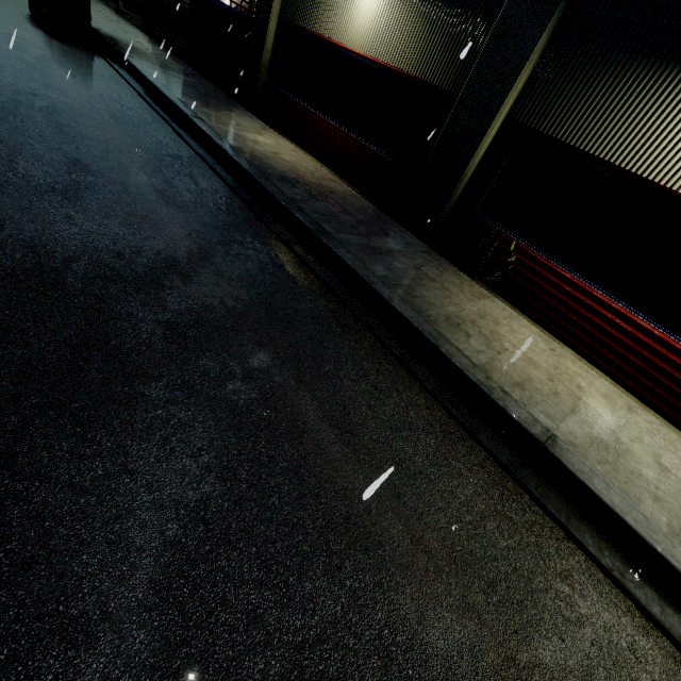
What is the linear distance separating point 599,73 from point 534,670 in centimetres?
728

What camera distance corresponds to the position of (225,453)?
2.35m

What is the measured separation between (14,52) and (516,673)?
12.3 m

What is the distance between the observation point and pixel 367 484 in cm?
259

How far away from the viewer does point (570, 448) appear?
3.46 meters

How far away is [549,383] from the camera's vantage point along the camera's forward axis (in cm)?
443

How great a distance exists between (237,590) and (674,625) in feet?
10.9

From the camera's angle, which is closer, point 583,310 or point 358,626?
point 358,626

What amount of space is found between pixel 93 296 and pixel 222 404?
1557 millimetres

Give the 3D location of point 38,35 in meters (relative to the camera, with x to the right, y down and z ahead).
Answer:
(-7.89, -7.97, 8.91)

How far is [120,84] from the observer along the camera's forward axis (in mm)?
8375

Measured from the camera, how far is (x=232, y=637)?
65.6 inches

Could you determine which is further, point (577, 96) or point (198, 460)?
point (577, 96)

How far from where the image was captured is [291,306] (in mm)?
3982

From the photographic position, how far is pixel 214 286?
3717 mm

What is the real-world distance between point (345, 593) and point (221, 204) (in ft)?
17.4

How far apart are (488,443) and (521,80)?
6.08m

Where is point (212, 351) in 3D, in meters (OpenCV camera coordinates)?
(-1.13, 0.10, 3.00)

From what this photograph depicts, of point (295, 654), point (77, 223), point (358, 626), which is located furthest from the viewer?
point (77, 223)

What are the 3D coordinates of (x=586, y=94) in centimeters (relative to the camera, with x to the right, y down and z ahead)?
(381, -381, 527)

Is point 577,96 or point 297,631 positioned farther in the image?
point 577,96

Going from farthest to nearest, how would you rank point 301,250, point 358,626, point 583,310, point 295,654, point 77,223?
point 583,310 → point 301,250 → point 77,223 → point 358,626 → point 295,654

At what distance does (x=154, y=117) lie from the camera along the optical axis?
7.43 metres
